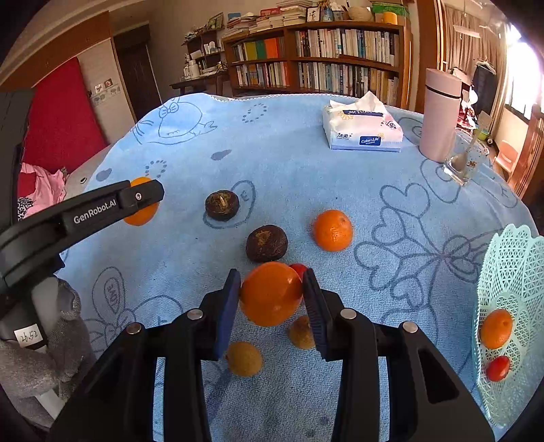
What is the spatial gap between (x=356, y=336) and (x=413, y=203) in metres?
0.22

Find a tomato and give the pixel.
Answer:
(299, 267)

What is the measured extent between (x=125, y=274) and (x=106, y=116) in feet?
11.74

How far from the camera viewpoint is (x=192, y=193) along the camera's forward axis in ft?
0.90

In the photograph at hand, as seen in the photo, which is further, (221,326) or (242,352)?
(242,352)

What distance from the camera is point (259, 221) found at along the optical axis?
9.05 inches

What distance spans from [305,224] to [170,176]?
0.23 m

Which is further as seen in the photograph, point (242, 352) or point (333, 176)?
point (333, 176)

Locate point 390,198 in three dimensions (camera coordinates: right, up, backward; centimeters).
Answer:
(14.7, 3.0, -22.4)

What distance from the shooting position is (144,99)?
128.47 inches

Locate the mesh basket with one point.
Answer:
[510,272]

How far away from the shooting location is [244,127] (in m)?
0.39

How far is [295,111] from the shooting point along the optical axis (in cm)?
39.4

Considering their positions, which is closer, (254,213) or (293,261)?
(293,261)

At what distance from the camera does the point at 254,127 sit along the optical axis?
1.258ft

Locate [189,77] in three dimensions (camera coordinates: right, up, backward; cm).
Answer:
(-99.9, 181.0, -200.8)

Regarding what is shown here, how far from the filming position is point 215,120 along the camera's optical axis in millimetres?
435

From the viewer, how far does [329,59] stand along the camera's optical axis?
98.8cm

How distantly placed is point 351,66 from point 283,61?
575 millimetres
